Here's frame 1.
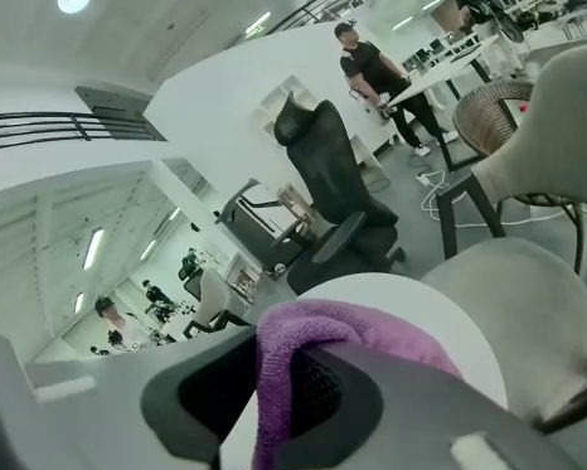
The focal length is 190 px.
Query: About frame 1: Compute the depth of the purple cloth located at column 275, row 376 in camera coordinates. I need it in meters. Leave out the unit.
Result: 0.08
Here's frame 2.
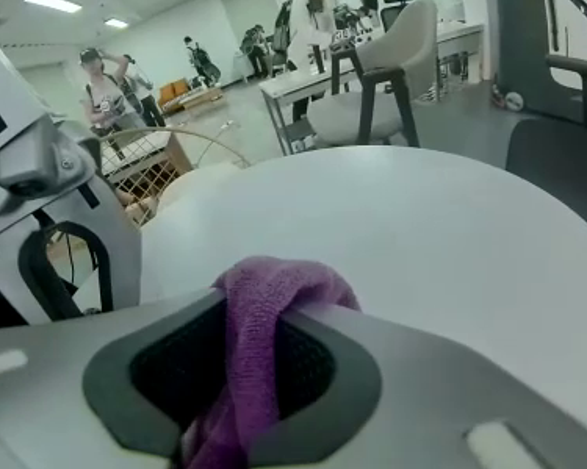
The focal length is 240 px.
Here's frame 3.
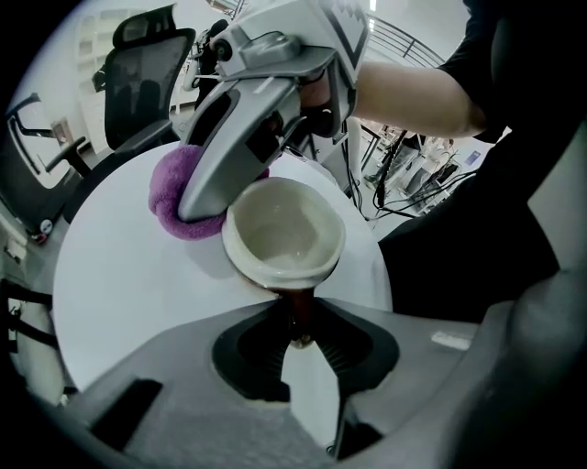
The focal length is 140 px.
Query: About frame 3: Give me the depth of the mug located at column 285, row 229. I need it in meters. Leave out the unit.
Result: 0.13
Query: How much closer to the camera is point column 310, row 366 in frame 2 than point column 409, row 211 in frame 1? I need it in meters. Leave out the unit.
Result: 1.40
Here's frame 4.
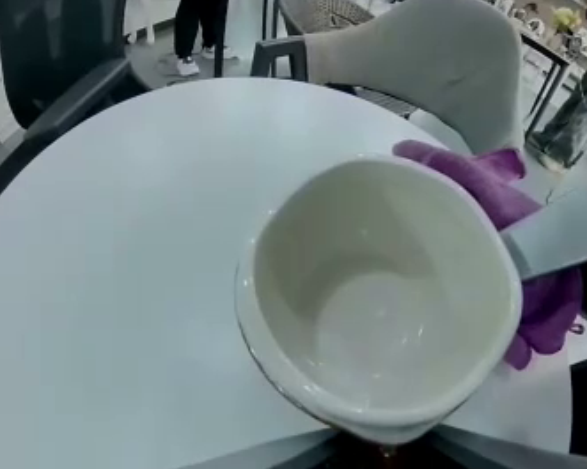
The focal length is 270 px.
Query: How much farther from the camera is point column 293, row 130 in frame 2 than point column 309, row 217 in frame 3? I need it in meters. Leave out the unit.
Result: 1.41
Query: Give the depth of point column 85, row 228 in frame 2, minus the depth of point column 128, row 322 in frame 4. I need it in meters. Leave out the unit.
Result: -0.04
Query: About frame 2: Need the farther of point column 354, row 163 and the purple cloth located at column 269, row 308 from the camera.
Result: point column 354, row 163
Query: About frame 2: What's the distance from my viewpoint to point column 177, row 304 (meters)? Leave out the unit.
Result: 0.08
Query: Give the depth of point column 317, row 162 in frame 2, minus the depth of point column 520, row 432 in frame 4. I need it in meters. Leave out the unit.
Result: 0.18
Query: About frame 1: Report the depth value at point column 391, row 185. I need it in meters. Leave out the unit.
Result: 1.97
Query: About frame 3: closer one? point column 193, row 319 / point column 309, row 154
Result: point column 193, row 319
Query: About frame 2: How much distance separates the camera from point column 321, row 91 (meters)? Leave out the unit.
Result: 1.21
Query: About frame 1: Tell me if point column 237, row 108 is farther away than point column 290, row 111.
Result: Yep
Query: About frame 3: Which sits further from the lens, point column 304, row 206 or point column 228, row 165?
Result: point column 304, row 206
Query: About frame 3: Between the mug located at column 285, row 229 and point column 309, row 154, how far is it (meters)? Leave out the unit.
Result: 0.08
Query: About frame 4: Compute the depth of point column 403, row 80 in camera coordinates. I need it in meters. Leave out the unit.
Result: 0.56
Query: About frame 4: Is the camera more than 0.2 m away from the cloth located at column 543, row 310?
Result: Nope
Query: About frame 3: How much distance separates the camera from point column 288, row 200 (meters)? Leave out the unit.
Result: 0.12
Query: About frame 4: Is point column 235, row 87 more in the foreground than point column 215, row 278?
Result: Nope
